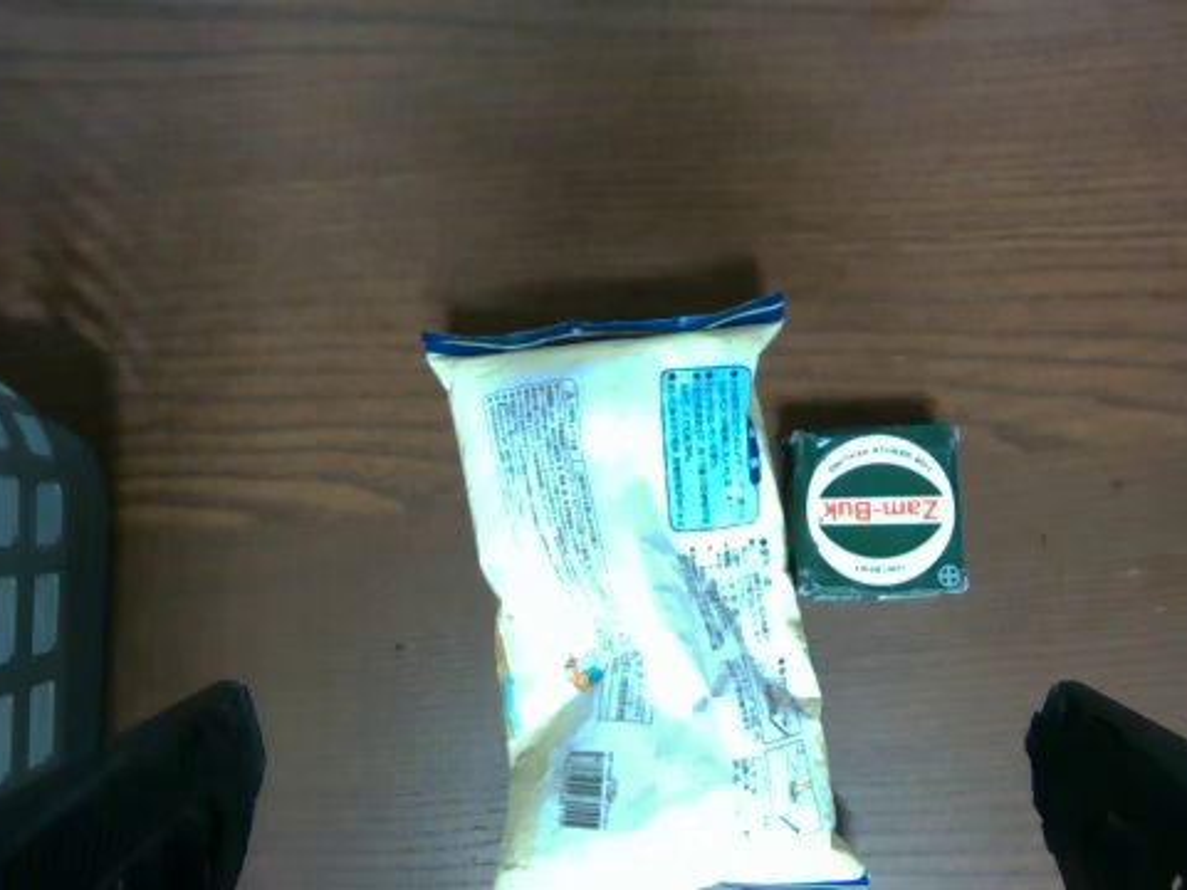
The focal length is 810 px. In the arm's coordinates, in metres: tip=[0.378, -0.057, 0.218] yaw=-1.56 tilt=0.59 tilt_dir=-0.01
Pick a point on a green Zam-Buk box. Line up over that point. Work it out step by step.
Green Zam-Buk box: at (876, 495)
Where the gripper would land: (627, 615)
Offset right in the picture ~ 0.092 m
Offset up in the picture ~ 0.043 m
Picture right, in the arm's axes = (cos(yaw), sin(yaw)) = (cos(-1.56), sin(-1.56)) = (0.011, -1.000)
Picture up, in the arm's axes = (-sin(yaw), cos(yaw)) = (1.000, 0.011)
Move = offset right * picture right + offset up * picture up = 0.092 * (0.011, -1.000) + 0.043 * (1.000, 0.011) = (0.044, -0.092) m
New position = tip + move = (0.378, -0.057) + (0.044, -0.092) = (0.422, -0.149) m
Length of the move = sqrt(0.044**2 + (-0.092)**2) = 0.102 m
Lined up before moving (within 0.02 m)? 0.102 >= 0.02, so no
